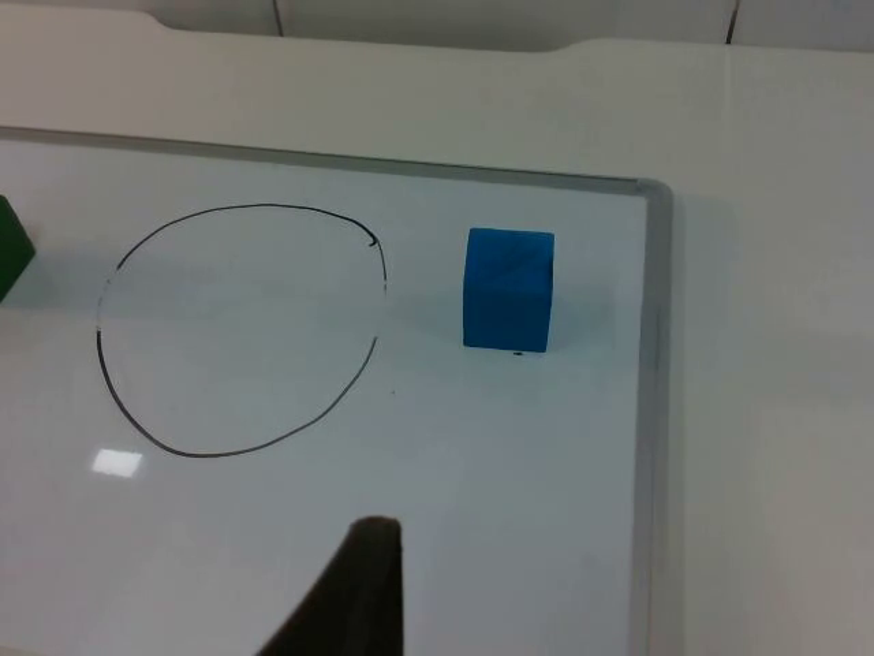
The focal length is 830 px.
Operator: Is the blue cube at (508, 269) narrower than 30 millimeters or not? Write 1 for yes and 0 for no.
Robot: 0
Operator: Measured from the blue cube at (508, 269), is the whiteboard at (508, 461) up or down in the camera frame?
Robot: Down.
